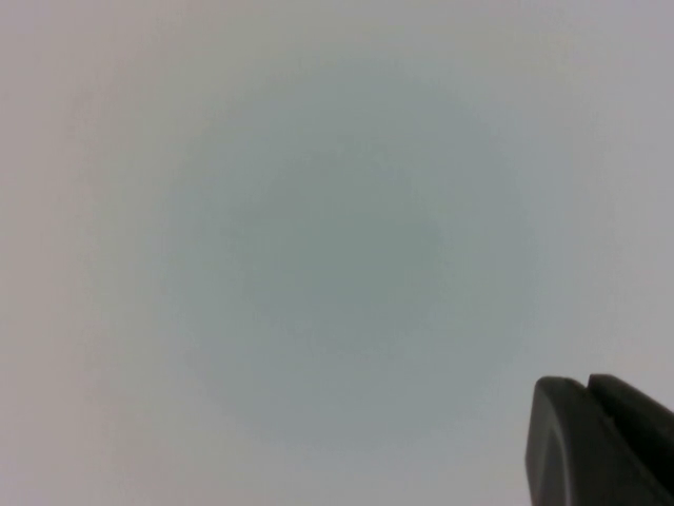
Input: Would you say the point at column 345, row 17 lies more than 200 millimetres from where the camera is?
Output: Yes
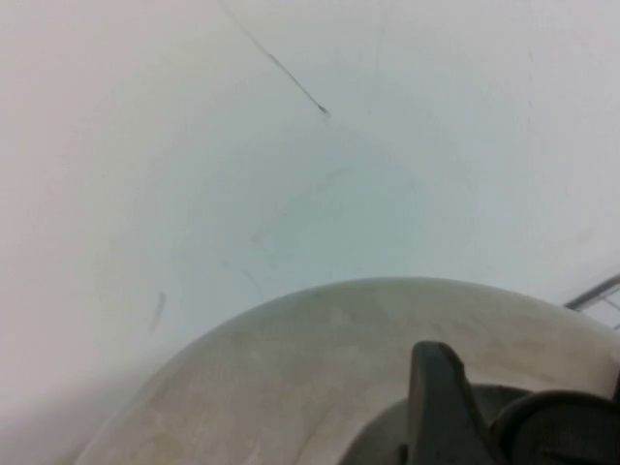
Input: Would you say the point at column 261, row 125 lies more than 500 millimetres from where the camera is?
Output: No
